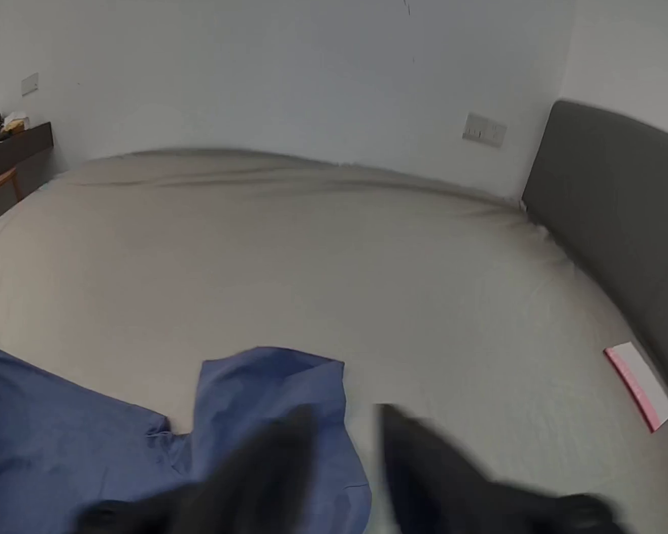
The range from the camera to the spot at pixel (432, 202) is 864 millimetres.
The spot at pixel (432, 371) sits 342 millimetres from the camera.
Subtracting the depth of the spot at pixel (283, 280) from that of the spot at pixel (584, 172) gives 220 millimetres.
